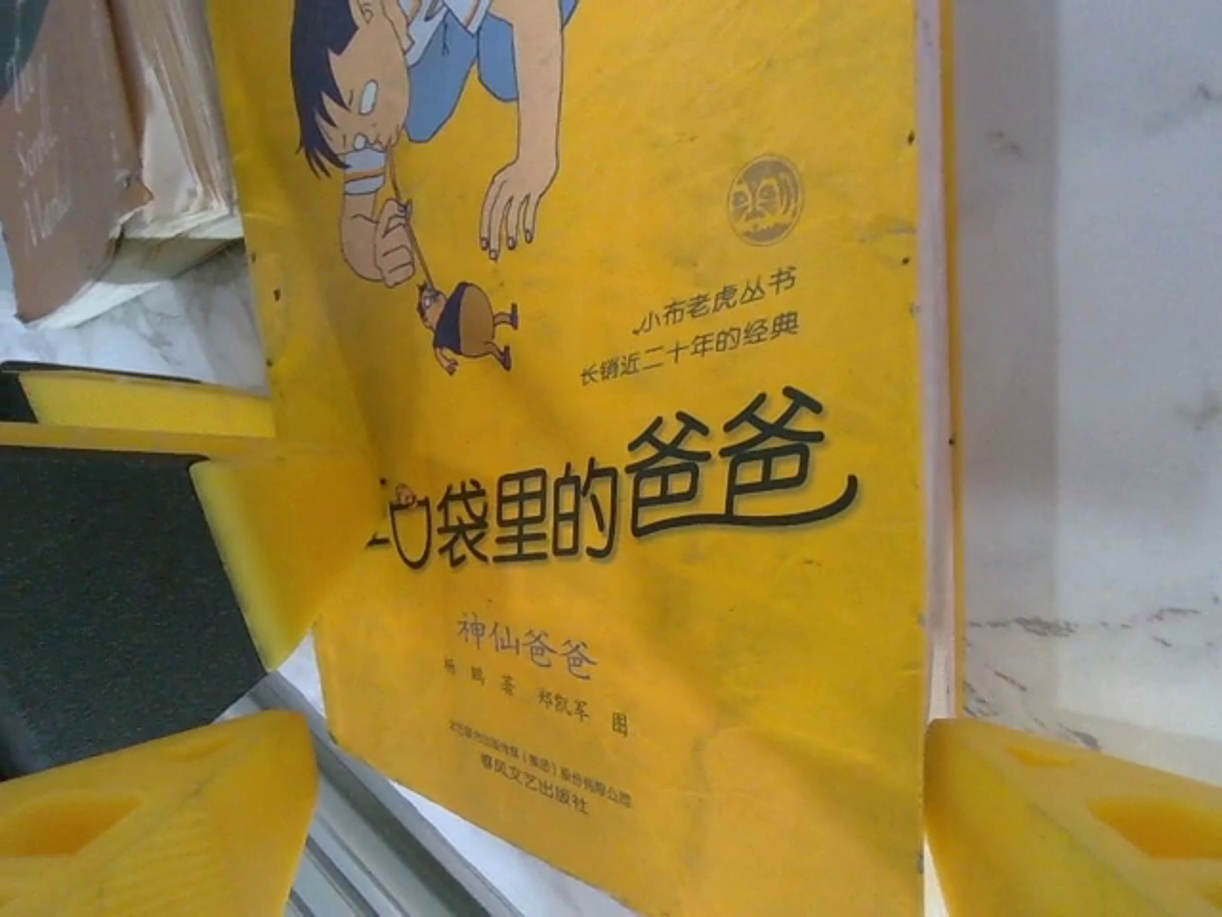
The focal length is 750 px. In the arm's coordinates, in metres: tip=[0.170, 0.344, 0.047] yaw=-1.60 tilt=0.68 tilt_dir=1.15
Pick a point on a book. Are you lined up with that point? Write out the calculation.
Book: pixel (629, 478)
Where the gripper would land if it went straight down: (682, 705)
Gap right in the picture ~ -0.012 m
Gap up in the picture ~ 0.031 m
Picture right, in the arm's axes = (cos(yaw), sin(yaw)) = (cos(-1.60), sin(-1.60)) = (-0.029, -1.000)
Picture up, in the arm's axes = (-sin(yaw), cos(yaw)) = (1.000, -0.029)
Move = gap right * picture right + gap up * picture up = -0.012 * (-0.029, -1.000) + 0.031 * (1.000, -0.029) = (0.031, 0.011) m
Target = tip + move = (0.170, 0.344) + (0.031, 0.011) = (0.201, 0.355) m
Distance to move = sqrt(0.031**2 + 0.011**2) = 0.033 m
Lined up (within 0.02 m)? 0.033 >= 0.02, so no
